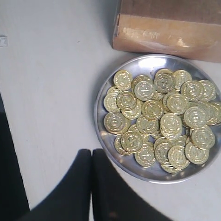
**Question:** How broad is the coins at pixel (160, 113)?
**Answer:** 3 centimetres

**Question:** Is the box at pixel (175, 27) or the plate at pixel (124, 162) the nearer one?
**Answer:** The box

